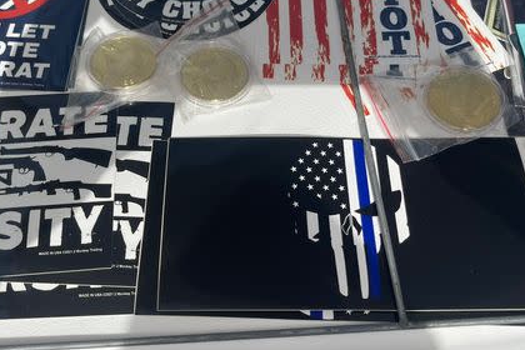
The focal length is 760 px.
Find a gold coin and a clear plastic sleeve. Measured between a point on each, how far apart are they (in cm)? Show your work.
Gold coin: pixel (464, 99), depth ≈ 38.7 cm
Clear plastic sleeve: pixel (440, 106), depth ≈ 38.4 cm
Gap across the image ≈ 1.3 cm
Depth gap = 38.7 − 38.4 = 0.3 cm
Distance = √(gap across the image² + depth gap²) = √(1.3² + 0.3²) = 1.3 cm
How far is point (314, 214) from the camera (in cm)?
35.7
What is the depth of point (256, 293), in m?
0.343
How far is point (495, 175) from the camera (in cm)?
36.8
